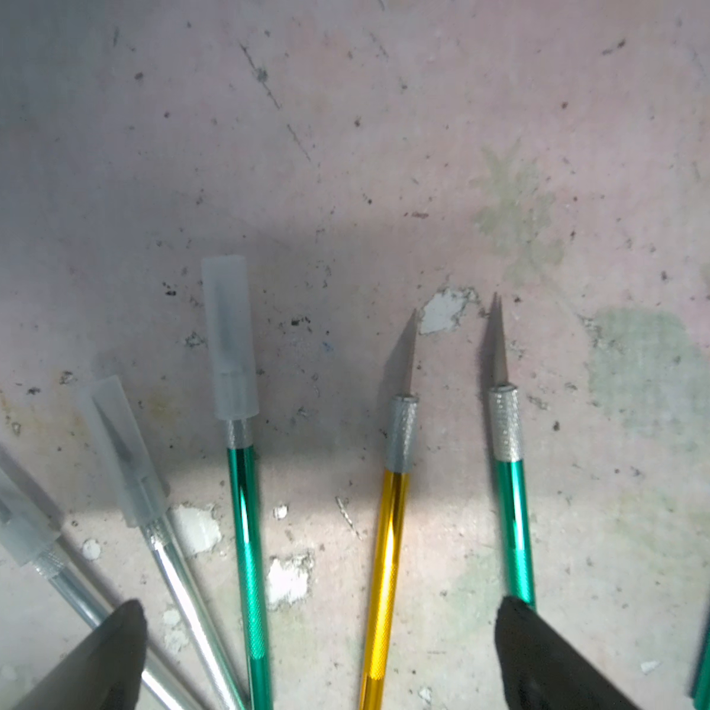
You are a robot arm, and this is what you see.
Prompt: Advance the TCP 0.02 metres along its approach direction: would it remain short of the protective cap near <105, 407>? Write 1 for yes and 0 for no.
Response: 1

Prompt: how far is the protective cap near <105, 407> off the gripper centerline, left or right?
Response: 0.059 metres left

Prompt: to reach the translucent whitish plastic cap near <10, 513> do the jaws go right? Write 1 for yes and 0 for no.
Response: 0

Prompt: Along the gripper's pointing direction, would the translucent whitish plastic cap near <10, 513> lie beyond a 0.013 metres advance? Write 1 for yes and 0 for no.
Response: 1

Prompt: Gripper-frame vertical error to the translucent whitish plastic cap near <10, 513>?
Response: 0.004 metres up

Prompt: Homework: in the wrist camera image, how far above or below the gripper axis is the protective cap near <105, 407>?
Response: 0.031 metres up

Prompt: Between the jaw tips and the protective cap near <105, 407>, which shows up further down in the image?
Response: the jaw tips

